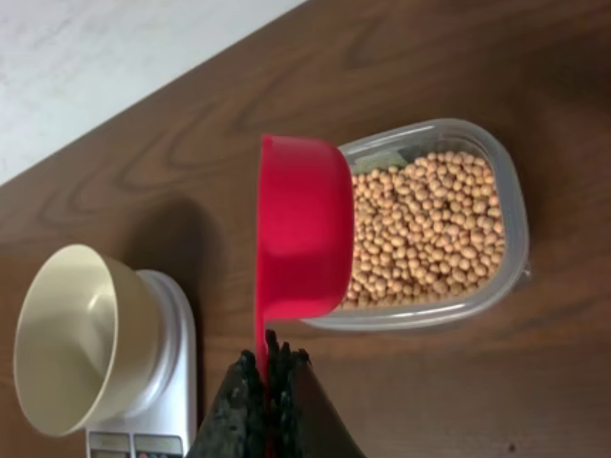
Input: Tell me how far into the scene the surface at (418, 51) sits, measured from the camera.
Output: About 38.4 cm.
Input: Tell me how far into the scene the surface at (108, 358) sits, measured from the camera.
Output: About 45.7 cm.
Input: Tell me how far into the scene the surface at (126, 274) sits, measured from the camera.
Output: About 39.8 cm.
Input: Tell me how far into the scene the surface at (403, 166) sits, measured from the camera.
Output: About 31.5 cm.
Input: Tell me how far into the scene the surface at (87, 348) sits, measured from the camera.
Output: About 46.3 cm.
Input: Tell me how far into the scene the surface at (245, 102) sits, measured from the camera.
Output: About 47.9 cm.
